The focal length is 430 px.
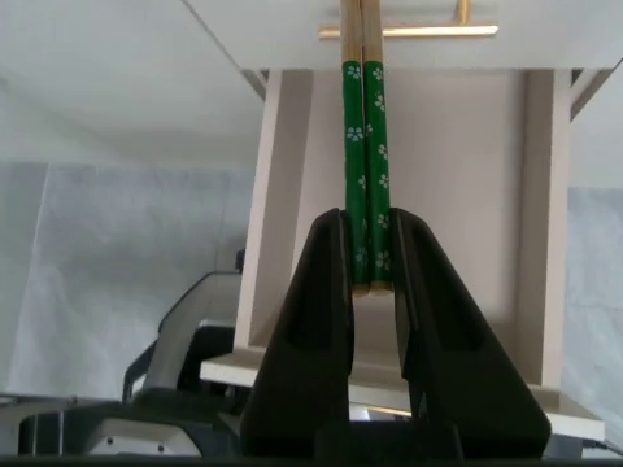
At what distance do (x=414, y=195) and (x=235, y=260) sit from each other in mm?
609

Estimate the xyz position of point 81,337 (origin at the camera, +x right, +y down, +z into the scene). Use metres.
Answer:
(-0.636, 0.290, 1.217)

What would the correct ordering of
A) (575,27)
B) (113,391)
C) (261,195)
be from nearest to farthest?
(575,27)
(261,195)
(113,391)

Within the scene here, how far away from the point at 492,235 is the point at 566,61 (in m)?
0.26

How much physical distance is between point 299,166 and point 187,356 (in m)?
0.46

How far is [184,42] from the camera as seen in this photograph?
451 millimetres

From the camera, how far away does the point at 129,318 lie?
118.6cm

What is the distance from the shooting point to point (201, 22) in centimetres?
41.6

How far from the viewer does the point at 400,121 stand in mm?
654

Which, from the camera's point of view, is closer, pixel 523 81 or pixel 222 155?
pixel 523 81

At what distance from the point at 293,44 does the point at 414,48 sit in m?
0.12

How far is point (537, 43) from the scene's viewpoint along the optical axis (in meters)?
0.39

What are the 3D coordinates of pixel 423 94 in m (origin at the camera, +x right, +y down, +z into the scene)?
(0.174, -0.216, 0.649)

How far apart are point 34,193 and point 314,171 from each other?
0.97 meters

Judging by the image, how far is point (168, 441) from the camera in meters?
0.48

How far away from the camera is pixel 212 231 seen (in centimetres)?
113.9

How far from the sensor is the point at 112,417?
1.614 ft

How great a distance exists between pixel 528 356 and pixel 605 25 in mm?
352

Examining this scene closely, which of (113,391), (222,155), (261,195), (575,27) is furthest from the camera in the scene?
(113,391)

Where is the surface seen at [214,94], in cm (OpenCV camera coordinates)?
(-12.6, -18.3, 56.8)

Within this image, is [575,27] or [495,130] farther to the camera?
[495,130]

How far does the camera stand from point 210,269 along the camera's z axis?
3.721 ft

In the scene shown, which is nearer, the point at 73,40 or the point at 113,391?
the point at 73,40
